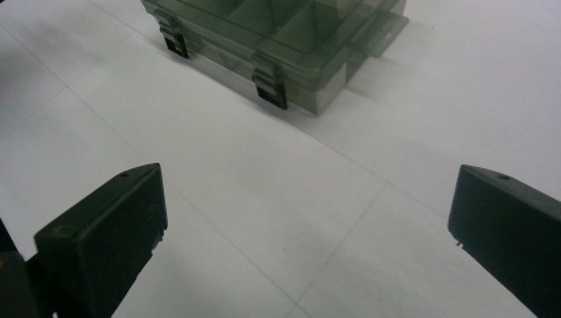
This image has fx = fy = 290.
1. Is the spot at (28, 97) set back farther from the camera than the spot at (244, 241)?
yes
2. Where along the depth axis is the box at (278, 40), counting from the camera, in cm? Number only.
20.6
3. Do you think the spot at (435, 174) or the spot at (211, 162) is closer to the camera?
spot at (435, 174)
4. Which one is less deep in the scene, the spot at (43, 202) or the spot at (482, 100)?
spot at (482, 100)
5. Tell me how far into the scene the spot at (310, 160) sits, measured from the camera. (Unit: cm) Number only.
20.2
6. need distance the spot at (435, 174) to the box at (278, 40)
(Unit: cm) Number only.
13.9
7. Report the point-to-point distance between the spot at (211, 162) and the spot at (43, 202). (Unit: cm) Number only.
14.4
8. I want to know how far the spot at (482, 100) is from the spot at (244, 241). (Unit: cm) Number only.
18.9
